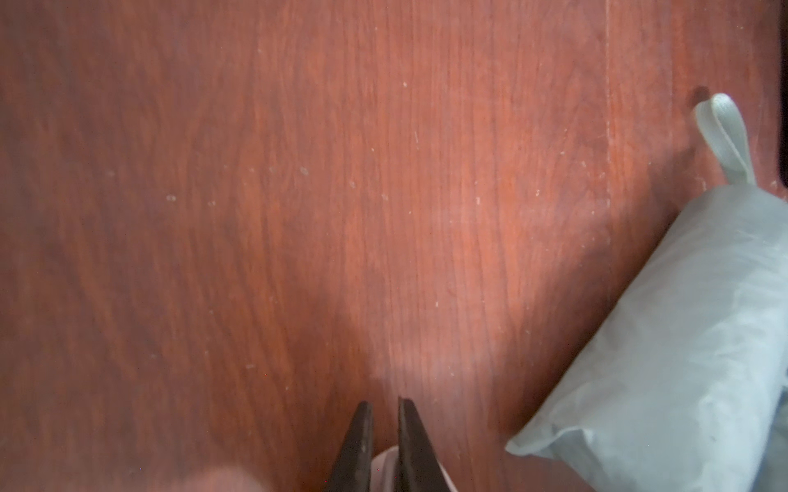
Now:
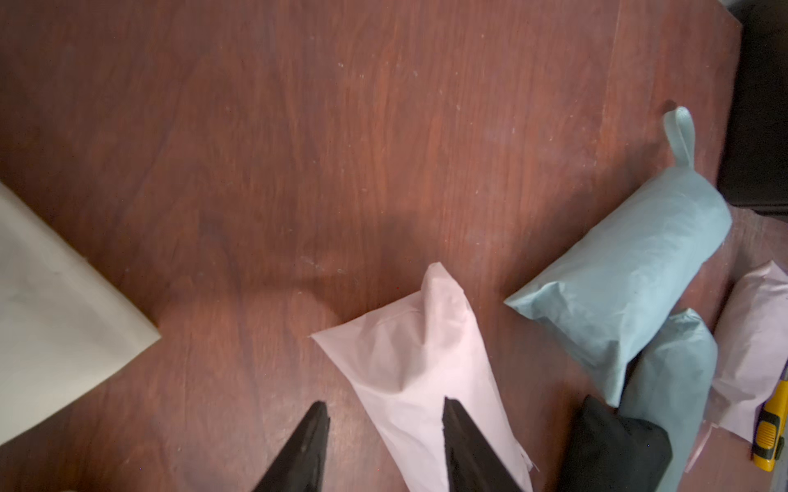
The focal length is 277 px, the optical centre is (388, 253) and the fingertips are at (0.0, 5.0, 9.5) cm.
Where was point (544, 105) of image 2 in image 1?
[519, 151]
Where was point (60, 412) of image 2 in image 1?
out of view
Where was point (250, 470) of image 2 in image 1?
out of view
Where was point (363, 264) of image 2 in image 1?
[266, 470]
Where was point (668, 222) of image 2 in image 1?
[741, 291]
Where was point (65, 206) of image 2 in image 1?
out of view
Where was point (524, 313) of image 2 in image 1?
[541, 455]
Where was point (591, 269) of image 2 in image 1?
[631, 398]
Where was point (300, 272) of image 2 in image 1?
out of view
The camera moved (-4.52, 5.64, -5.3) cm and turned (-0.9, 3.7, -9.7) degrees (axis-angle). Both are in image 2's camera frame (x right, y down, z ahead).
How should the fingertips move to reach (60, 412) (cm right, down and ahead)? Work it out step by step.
In image 1: out of view, so can't triangulate
Depth by eye ≈ 10.7 cm
Right of the camera ≈ -12.7 cm
Down from the camera ≈ 5.8 cm
From the fingertips = (right, down, depth) - fingertips = (-12.7, 5.8, 10.7) - (0.0, 5.0, 9.5) = (-12.7, 0.8, 1.2) cm
Between the fingers? no
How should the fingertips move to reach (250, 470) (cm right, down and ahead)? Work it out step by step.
In image 1: out of view, so can't triangulate
Depth by eye ≈ 13.6 cm
Right of the camera ≈ -6.8 cm
Down from the camera ≈ 10.0 cm
From the fingertips = (right, down, depth) - fingertips = (-6.8, 10.0, 13.6) - (0.0, 5.0, 9.5) = (-6.8, 5.0, 4.1) cm
Between the fingers? no
